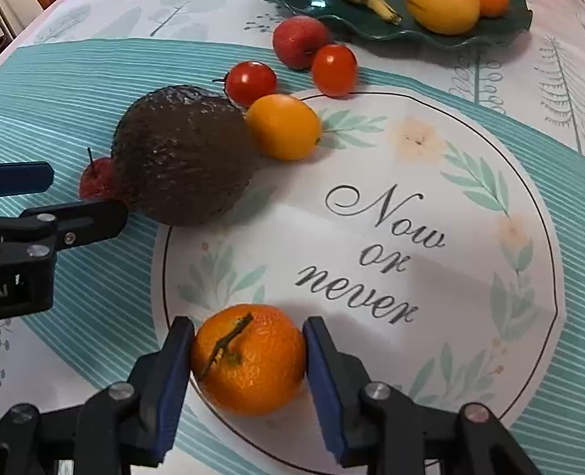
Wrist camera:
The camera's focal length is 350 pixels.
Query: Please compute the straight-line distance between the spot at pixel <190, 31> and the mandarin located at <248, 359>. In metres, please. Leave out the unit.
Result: 0.25
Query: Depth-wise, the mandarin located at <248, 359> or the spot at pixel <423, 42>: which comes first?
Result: mandarin located at <248, 359>
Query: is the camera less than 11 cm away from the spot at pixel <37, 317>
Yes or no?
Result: no
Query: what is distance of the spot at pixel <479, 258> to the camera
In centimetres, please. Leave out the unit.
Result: 14
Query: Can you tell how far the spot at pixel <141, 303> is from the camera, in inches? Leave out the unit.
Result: 6
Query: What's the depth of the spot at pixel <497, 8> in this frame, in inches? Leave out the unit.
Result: 7
